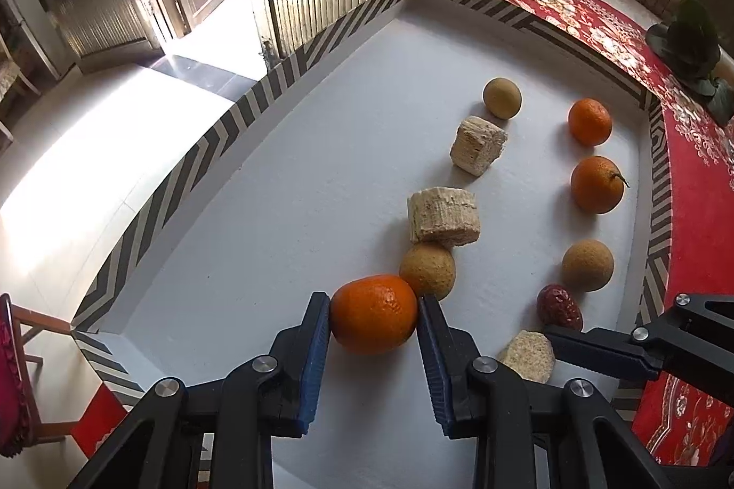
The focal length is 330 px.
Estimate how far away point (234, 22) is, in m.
1.477
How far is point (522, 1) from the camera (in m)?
0.258
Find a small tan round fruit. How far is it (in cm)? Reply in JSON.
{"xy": [428, 268], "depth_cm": 12.8}
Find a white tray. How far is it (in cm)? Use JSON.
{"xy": [300, 208], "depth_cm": 15.6}
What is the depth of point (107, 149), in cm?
110.4
